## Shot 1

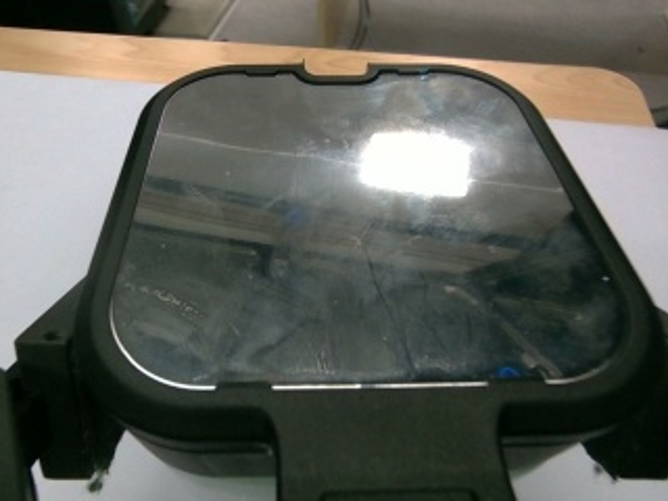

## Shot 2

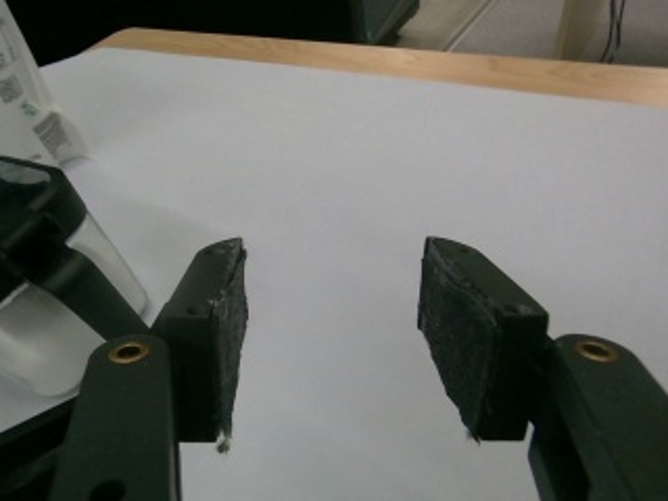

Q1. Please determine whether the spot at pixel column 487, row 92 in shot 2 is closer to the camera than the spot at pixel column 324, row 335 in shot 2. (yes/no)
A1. no

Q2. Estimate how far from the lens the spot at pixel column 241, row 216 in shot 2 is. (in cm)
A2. 28.1

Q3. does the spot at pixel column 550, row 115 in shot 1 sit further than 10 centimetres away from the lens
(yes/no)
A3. yes

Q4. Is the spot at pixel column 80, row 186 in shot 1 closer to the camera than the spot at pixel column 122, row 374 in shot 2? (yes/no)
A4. no

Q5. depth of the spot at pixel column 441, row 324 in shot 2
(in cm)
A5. 9.2

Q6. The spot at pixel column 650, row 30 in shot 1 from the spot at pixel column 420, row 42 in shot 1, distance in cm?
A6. 80.1

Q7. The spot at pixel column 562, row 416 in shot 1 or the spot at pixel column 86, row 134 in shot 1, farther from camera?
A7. spot at pixel column 86, row 134 in shot 1

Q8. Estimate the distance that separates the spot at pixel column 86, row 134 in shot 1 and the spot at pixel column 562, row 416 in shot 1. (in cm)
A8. 25.5

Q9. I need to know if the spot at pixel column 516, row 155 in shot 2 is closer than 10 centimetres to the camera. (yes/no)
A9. no

